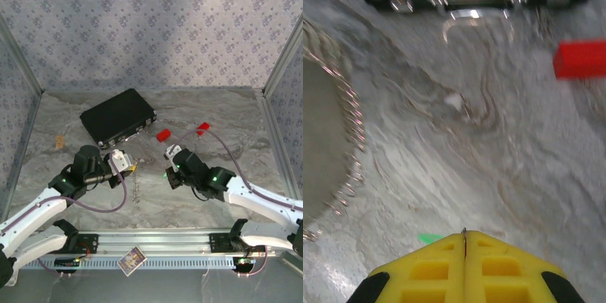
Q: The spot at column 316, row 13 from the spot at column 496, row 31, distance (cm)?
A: 25.4
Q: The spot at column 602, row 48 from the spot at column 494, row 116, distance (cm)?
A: 13.7
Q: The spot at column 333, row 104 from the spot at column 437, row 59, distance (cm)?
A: 13.6
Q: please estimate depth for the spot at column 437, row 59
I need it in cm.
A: 30.7
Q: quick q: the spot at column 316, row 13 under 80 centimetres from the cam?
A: Yes
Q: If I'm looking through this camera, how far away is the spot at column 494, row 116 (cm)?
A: 27.4
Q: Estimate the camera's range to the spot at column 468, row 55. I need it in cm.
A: 30.5
